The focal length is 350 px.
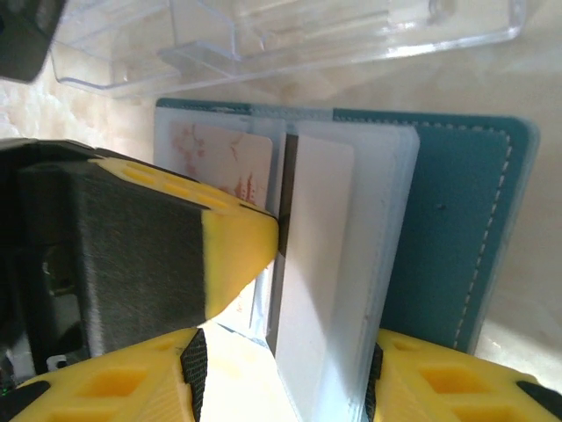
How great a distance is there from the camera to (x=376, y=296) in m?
0.08

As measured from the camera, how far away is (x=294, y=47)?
126 millimetres

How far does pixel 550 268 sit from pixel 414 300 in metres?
0.04

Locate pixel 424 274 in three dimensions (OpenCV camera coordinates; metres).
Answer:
(0.038, 0.016, 0.091)

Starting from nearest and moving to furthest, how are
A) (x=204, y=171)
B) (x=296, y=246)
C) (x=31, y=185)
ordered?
(x=31, y=185)
(x=296, y=246)
(x=204, y=171)

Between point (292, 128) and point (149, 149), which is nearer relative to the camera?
point (292, 128)

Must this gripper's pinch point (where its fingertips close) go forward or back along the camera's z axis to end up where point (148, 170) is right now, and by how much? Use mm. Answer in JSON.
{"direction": "forward", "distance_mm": 28}

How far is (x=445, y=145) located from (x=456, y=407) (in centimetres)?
5.9

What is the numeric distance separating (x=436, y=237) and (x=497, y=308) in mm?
34

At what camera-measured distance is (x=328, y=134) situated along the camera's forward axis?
8.9 cm

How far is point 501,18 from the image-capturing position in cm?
8.9

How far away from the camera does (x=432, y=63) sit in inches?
3.94

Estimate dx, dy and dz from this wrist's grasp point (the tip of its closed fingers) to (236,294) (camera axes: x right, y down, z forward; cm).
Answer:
(-1.5, -1.0, 1.7)

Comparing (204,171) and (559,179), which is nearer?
(559,179)

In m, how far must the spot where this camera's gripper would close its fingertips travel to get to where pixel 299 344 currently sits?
0.02

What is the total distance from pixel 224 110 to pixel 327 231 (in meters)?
0.09

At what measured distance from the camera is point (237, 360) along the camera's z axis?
6.80 inches

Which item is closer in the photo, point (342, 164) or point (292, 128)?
point (342, 164)

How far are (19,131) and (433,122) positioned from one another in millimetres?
346

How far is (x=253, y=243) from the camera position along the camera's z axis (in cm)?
11.3

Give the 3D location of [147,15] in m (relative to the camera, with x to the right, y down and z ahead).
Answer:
(-0.067, -0.101, 0.173)

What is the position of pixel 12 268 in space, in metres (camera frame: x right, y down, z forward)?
(-0.069, 0.014, 0.088)

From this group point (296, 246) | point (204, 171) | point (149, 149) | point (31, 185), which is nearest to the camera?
point (31, 185)

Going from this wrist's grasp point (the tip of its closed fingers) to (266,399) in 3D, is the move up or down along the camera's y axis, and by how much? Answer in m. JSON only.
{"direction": "down", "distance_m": 0.053}

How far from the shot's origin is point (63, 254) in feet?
0.30

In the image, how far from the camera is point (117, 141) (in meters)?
0.21

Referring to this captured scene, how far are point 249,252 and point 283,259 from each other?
1.8cm
